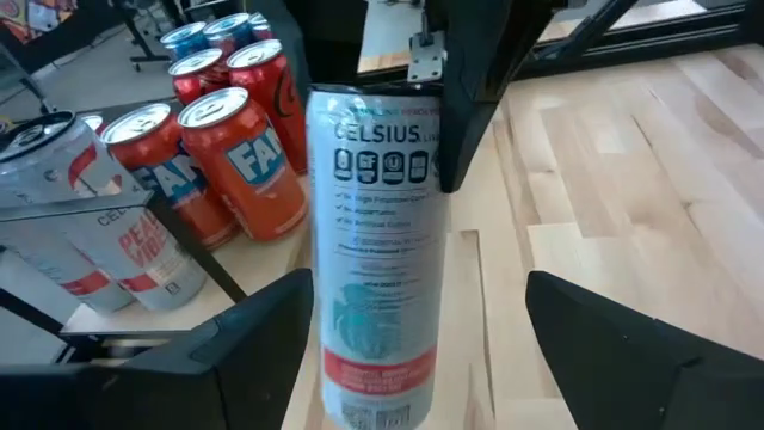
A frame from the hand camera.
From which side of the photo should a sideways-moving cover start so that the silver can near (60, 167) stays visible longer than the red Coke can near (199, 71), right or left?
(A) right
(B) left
A
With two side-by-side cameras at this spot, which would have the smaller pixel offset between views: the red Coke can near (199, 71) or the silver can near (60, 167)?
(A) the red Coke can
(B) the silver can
A
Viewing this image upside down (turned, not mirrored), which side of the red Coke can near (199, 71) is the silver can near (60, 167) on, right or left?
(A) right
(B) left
A
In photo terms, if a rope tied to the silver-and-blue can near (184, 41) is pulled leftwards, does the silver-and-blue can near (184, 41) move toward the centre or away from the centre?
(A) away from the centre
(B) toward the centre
A
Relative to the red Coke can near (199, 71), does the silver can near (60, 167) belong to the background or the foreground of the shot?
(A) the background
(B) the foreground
B
